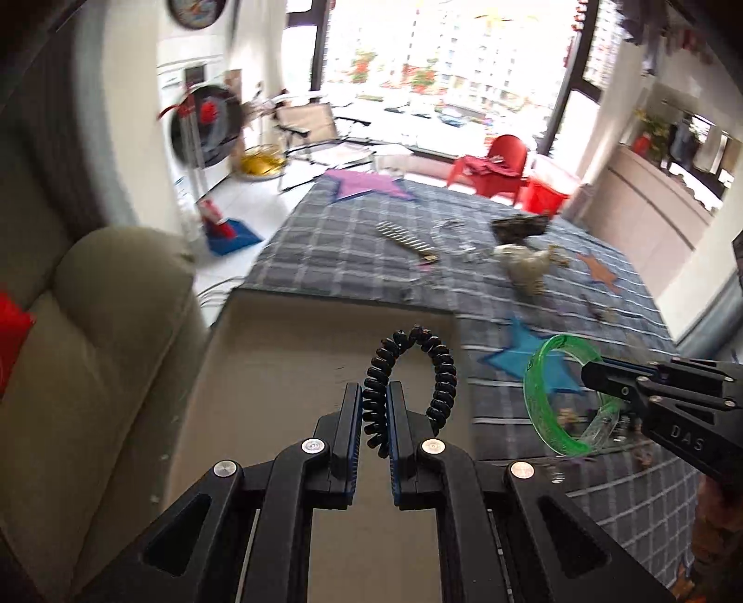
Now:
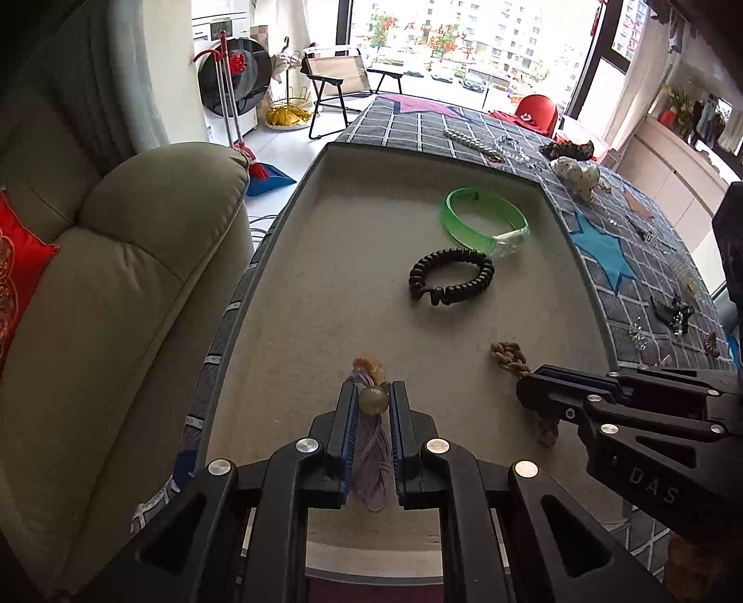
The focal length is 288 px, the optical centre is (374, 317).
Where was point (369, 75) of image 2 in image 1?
[338, 123]
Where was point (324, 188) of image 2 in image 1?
[233, 339]
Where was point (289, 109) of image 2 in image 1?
[260, 158]
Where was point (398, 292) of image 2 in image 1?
hidden
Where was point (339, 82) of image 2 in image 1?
[306, 134]
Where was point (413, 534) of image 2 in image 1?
out of view
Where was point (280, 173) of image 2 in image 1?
[247, 231]
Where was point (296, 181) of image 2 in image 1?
[263, 239]
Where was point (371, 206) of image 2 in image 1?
[274, 362]
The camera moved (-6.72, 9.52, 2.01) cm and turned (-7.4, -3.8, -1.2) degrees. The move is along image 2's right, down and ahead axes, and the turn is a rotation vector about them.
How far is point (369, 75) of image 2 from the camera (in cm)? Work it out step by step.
In image 1: (338, 123)
Lens distortion: too large to triangulate
Estimated depth ≈ 129.1 cm
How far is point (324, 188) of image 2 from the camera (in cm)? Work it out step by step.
In image 1: (233, 339)
Lens distortion: too large to triangulate
Estimated depth ≈ 22.1 cm
